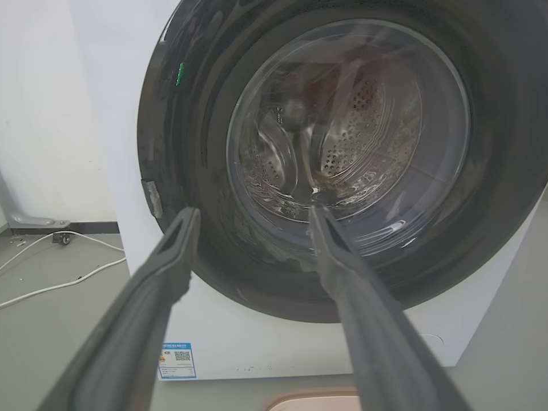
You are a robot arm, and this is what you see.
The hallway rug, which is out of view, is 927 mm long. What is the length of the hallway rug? The hallway rug is 927 mm long.
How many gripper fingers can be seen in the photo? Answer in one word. Two
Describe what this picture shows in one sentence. A gripper's two grey fingers point toward a white front-loading washing machine with a dark-rimmed round door, with a white cable on the grey floor to the left.
What's the depth to the surface at <44, 236>? Measure in centimetres. Number only. 102.1
I want to know how far the door seen at <513, 143> is from the surface at <486, 141>. Measure in centimetres. Number only. 2.8
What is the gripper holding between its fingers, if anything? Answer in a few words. Nothing, it is empty
